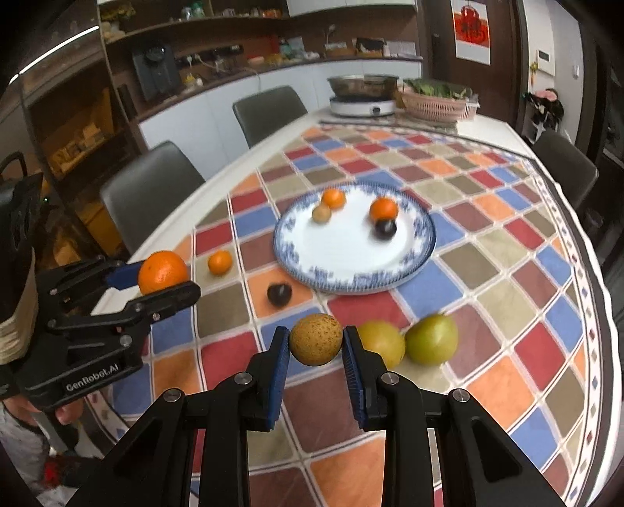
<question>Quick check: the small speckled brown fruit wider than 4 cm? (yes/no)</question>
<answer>no</answer>
